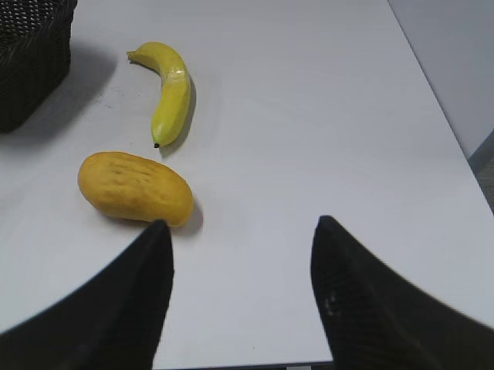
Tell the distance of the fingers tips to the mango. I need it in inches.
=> about 9.2 in
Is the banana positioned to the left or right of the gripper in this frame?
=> left
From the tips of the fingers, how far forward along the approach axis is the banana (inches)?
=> about 13.1 in
